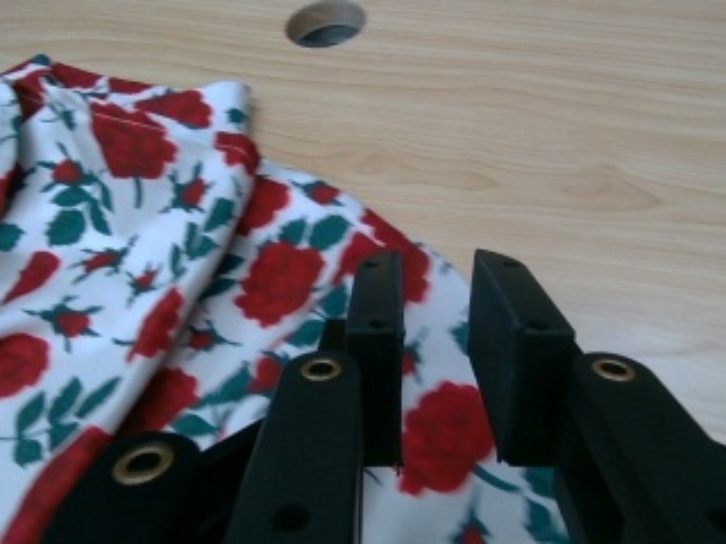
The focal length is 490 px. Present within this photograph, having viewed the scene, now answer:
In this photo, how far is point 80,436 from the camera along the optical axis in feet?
0.538

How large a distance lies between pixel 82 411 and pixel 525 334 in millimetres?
158

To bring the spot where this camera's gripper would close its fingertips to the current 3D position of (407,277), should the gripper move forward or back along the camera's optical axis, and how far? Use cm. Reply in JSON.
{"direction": "forward", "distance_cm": 8.3}

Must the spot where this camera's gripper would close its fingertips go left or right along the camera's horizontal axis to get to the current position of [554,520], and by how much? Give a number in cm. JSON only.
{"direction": "right", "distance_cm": 4.3}

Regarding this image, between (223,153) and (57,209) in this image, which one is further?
(57,209)

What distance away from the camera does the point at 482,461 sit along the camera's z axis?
155mm

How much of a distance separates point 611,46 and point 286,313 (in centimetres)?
21.9

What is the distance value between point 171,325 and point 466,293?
111 mm

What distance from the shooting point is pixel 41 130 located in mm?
234

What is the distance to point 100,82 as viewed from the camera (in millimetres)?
290

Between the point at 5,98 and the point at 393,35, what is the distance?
0.643 feet

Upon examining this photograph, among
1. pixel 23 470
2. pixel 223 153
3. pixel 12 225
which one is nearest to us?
pixel 23 470

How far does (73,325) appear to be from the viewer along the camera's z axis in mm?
191

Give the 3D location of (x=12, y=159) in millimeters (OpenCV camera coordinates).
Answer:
(-153, -49, 222)

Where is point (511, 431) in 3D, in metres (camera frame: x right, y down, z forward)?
(0.024, 0.026, 0.078)

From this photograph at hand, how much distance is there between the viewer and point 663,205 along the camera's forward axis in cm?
19.8

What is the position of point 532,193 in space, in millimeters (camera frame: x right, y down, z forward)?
(74, -34, 211)

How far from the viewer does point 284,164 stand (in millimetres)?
240

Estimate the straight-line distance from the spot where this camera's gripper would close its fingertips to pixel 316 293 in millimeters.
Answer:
89

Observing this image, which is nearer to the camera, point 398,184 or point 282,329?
point 282,329

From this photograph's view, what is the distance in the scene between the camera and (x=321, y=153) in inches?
9.48

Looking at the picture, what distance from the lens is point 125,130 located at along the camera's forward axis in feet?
0.676

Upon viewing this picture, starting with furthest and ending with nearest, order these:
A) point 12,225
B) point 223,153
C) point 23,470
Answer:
point 12,225 > point 223,153 > point 23,470

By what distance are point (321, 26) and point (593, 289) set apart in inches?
9.13

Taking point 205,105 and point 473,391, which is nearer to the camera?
point 473,391

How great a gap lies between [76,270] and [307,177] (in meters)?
0.103

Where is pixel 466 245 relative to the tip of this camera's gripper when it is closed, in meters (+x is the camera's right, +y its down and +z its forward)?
(0.028, -0.017, 0.090)
